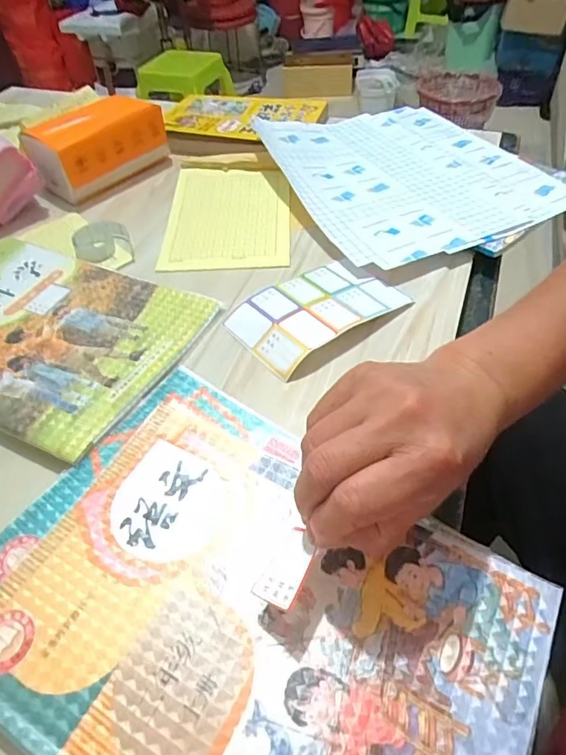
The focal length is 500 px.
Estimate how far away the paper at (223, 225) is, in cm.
53.4
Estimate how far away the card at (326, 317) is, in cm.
42.1
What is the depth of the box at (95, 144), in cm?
59.3
